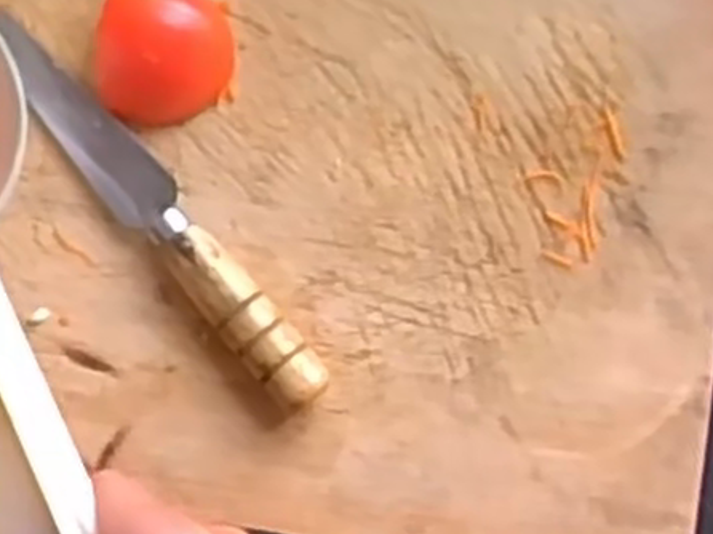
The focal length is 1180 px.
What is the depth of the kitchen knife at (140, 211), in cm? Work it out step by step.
Edge pixels: (0, 19), (321, 395)
Real size across the line of sight ≈ 20.4 cm
Size in the image = √((321 - 0)² + (395 - 19)²) = 494 px
Depth = focal length · real size / size in the image = 1180 · 20.4 / 494 = 48.7 cm
